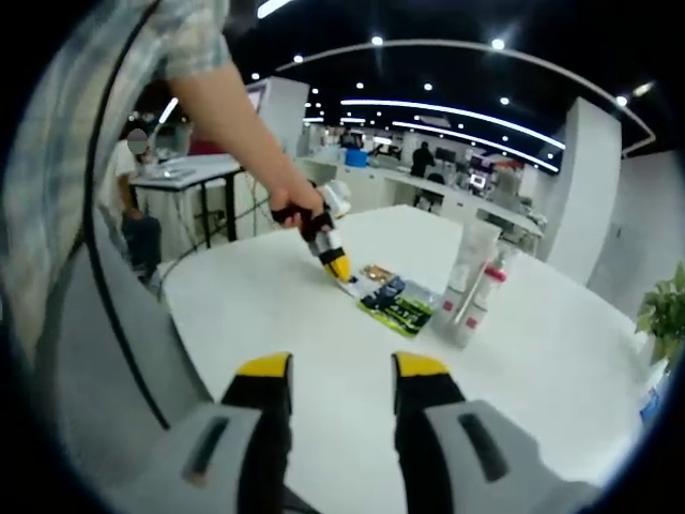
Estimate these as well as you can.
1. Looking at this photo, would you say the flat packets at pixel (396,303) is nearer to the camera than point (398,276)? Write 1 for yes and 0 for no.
1
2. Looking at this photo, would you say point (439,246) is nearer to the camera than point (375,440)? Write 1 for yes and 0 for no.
0
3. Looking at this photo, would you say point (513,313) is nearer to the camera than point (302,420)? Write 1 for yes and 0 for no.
0
